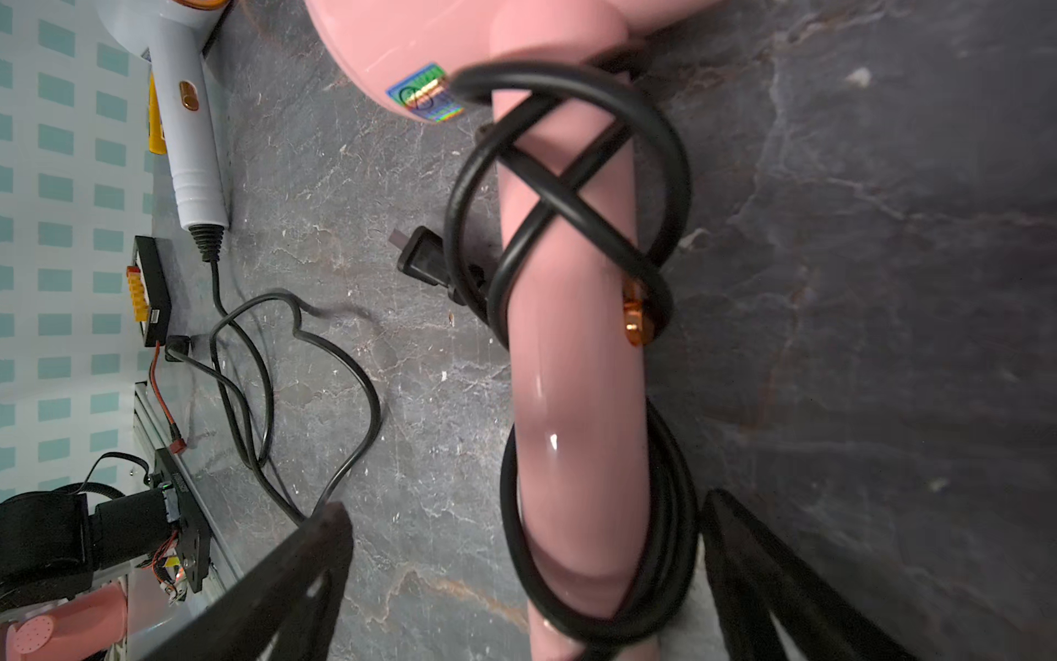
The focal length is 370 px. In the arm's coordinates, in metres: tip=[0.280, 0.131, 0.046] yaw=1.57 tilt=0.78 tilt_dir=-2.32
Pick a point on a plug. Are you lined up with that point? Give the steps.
Plug: pixel (423, 260)
Going straight down, the gripper lands at: (522, 531)
Gap right in the picture ≈ -0.056 m
Gap up in the picture ≈ 0.073 m
Picture right, in the arm's axes = (cos(yaw), sin(yaw)) = (cos(1.57), sin(1.57)) = (0.001, 1.000)
Picture up, in the arm's axes = (-sin(yaw), cos(yaw)) = (-1.000, 0.001)
Move = gap right * picture right + gap up * picture up = -0.056 * (0.001, 1.000) + 0.073 * (-1.000, 0.001) = (-0.073, -0.056) m
Goal = tip + move = (0.280, 0.131) + (-0.073, -0.056) = (0.207, 0.075) m
Distance to move = sqrt((-0.073)^2 + (-0.056)^2) = 0.092 m
Lined up (within 0.02 m)? 0.092 >= 0.02, so no
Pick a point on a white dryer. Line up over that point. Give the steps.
White dryer: pixel (194, 144)
Going straight down, the gripper lands at: (522, 531)
Gap right in the picture ≈ -0.350 m
Gap up in the picture ≈ 0.196 m
Picture right, in the arm's axes = (cos(yaw), sin(yaw)) = (cos(1.57), sin(1.57)) = (0.001, 1.000)
Picture up, in the arm's axes = (-sin(yaw), cos(yaw)) = (-1.000, 0.001)
Move = gap right * picture right + gap up * picture up = -0.350 * (0.001, 1.000) + 0.196 * (-1.000, 0.001) = (-0.196, -0.350) m
Goal = tip + move = (0.280, 0.131) + (-0.196, -0.350) = (0.084, -0.219) m
Distance to move = sqrt((-0.196)^2 + (-0.350)^2) = 0.401 m
Lined up to begin with (within 0.02 m)? 0.401 >= 0.02, so no
